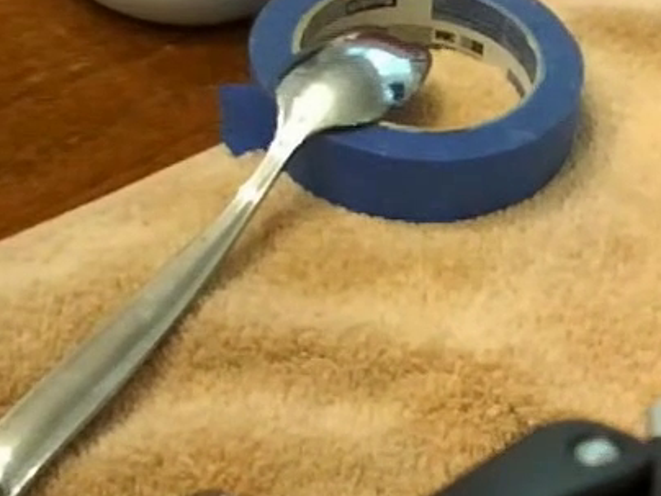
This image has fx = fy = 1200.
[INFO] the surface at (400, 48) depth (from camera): 0.394 m.
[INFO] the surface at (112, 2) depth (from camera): 0.430 m.
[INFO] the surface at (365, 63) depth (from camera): 0.385 m.
